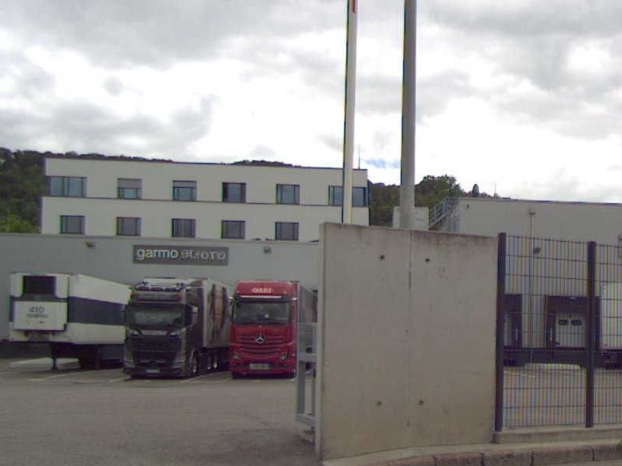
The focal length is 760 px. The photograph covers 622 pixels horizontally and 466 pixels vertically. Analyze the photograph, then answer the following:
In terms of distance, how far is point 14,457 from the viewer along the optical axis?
23.6ft

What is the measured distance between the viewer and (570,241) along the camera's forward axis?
4681 cm

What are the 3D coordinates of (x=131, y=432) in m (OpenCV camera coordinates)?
(-1.94, 2.12, 8.69)

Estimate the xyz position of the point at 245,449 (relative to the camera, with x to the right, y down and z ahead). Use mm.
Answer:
(-628, 2028, 7485)

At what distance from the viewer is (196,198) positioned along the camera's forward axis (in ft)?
261

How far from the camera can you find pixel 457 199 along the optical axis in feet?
156

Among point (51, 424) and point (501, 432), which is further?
point (51, 424)

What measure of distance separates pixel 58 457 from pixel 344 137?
403 centimetres

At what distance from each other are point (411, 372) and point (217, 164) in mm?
73308

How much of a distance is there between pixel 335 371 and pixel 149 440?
81.9 inches

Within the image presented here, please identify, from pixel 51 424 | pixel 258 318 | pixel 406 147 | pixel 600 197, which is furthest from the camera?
pixel 600 197

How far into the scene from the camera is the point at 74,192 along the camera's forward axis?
80435 millimetres

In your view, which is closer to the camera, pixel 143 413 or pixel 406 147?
pixel 406 147

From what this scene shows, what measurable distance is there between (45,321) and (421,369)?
28.9 metres

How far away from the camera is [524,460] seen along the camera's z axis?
23.9 ft

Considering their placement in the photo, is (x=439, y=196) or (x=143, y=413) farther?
(x=439, y=196)

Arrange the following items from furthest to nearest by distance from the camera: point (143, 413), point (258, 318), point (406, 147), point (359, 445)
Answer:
point (258, 318), point (143, 413), point (406, 147), point (359, 445)

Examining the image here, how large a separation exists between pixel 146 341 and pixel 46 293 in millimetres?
5971

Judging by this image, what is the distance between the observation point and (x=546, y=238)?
46906 millimetres

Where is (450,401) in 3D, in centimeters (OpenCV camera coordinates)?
(145, 168, 770)

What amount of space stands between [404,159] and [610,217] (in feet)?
139

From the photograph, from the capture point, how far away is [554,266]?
46.7m

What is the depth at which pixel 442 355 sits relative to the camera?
7.71 meters
